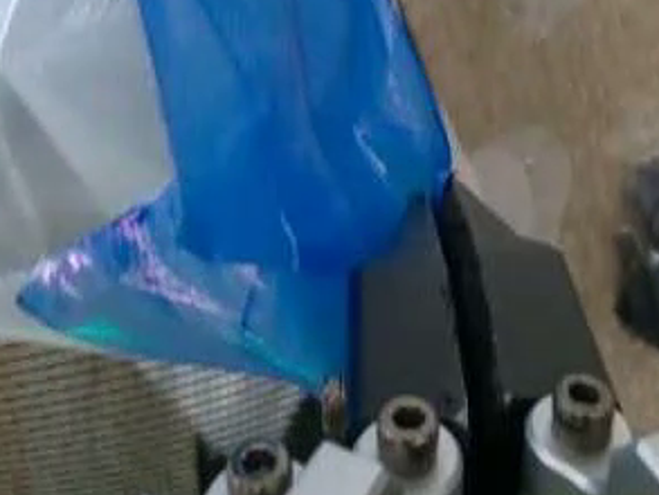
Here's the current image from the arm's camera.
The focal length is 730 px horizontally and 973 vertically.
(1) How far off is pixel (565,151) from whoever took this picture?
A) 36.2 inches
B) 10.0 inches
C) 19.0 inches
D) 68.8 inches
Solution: C)
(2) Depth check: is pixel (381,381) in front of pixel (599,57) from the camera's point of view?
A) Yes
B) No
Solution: A)
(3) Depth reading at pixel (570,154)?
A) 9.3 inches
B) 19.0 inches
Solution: B)
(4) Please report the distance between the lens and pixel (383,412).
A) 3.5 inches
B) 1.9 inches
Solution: A)
